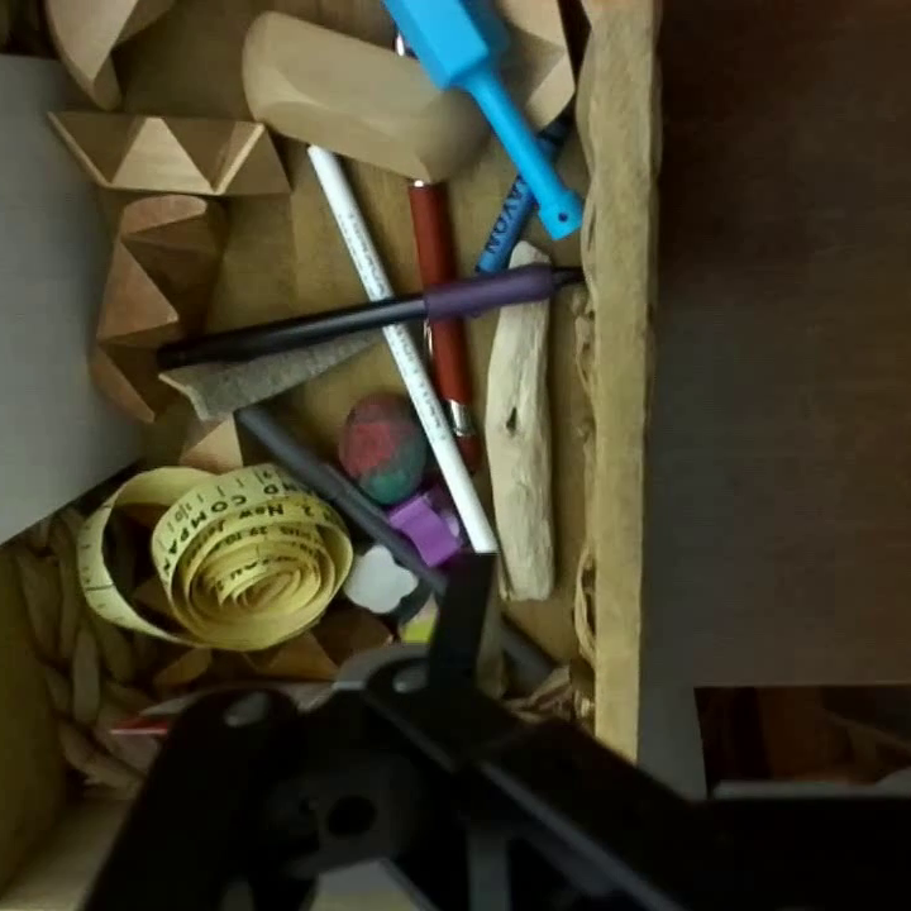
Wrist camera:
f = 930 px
Would the coiled yellow tape measure go between two walls 1.2 inches apart?
no
How far from the slim white stick seen at <327, 166> is the coiled yellow tape measure seen at <248, 539>? I need it in inches.
4.5 inches
